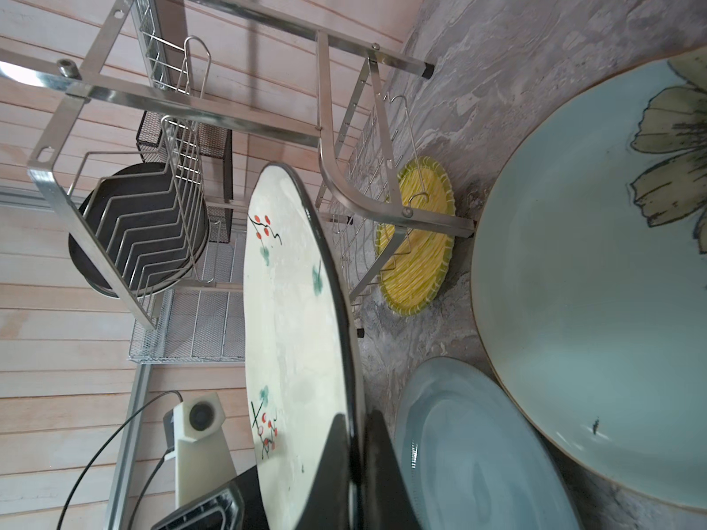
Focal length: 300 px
### What's the camera depth reading for the cream plate near (290, 321) (centimeters)? Answer in JSON.
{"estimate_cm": 17.3}

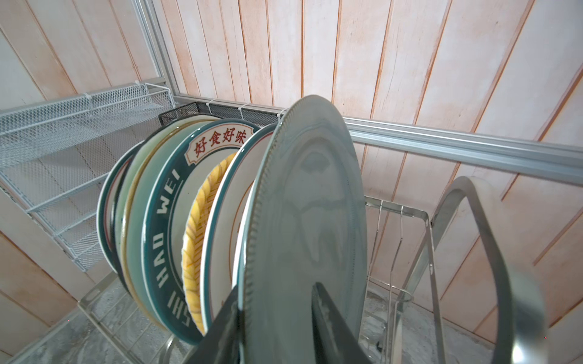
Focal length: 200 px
### What's the camera depth reading for the point at (444, 149) (centimeters)? Answer in JSON.
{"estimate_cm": 29.3}

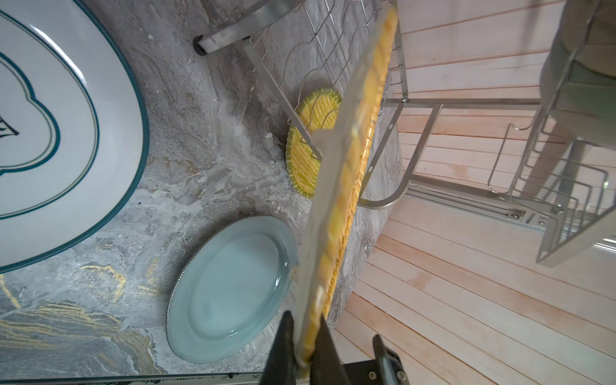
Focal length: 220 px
### What's the camera depth reading for the point at (195, 222) (centimeters)? Answer in JSON.
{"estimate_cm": 27.0}

